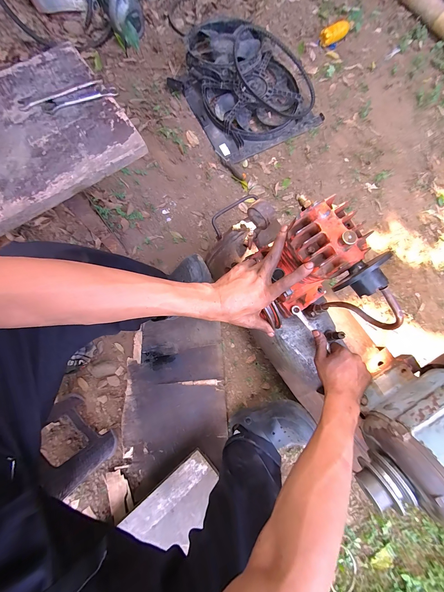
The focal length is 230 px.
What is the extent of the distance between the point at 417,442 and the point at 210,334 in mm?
572

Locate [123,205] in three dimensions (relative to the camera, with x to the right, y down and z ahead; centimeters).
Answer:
(-36.6, -33.6, 87.5)

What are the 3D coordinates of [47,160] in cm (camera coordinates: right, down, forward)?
(-32.0, -24.8, 43.1)

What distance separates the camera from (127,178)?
35.05 inches

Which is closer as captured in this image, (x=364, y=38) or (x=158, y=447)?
(x=158, y=447)

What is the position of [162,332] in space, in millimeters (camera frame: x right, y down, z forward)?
(-200, 122, 794)

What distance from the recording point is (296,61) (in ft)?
3.338

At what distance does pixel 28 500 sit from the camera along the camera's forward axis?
0.309m

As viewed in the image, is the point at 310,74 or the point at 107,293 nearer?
the point at 107,293

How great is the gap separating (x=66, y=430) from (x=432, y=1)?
2226 millimetres

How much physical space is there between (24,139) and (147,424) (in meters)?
0.760

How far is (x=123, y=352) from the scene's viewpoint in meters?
0.777

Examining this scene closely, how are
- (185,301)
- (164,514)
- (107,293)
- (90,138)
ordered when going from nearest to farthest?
(107,293)
(185,301)
(90,138)
(164,514)

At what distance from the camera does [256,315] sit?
15.13 inches

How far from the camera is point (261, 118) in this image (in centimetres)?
96.3

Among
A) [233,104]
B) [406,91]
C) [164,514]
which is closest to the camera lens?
[164,514]

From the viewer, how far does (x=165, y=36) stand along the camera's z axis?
1079 mm

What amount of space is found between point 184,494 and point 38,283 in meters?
0.696

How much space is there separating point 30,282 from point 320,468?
1.281 feet

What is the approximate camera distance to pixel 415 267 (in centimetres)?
87.4

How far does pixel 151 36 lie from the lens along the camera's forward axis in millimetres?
1077

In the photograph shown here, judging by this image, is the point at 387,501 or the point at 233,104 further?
the point at 233,104

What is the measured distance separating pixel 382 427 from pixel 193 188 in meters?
0.907
